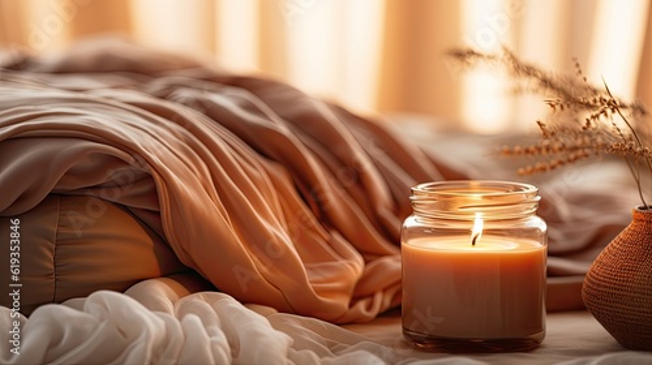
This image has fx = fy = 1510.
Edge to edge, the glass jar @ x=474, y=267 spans 83mm.
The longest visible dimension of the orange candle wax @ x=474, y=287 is 81mm.
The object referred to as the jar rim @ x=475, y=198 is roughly 76mm long.
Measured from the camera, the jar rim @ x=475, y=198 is 876mm away.
